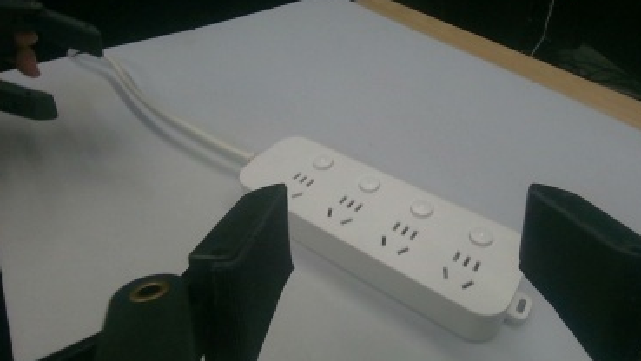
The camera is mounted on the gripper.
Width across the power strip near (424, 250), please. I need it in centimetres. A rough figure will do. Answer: 7 cm
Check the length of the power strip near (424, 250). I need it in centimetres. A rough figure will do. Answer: 21 cm
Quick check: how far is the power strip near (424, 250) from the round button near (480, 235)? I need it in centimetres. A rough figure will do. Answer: 4 cm
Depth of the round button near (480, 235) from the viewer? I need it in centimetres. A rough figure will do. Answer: 23 cm
